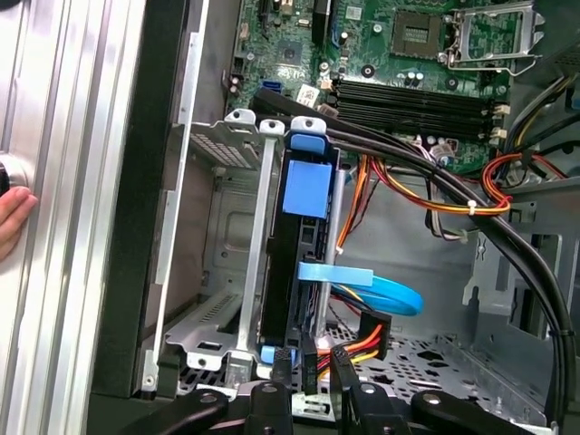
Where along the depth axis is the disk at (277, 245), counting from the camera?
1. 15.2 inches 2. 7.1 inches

2. 7.1 inches

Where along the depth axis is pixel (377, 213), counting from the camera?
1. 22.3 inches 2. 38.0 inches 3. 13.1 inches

3. 13.1 inches

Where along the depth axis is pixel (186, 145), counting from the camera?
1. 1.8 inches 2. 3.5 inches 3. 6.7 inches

3. 6.7 inches

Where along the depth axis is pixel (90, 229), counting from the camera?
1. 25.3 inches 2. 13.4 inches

2. 13.4 inches

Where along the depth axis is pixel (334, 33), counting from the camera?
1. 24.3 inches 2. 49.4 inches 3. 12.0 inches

3. 12.0 inches

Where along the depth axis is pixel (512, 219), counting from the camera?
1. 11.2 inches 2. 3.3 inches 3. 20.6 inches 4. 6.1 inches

1. 11.2 inches

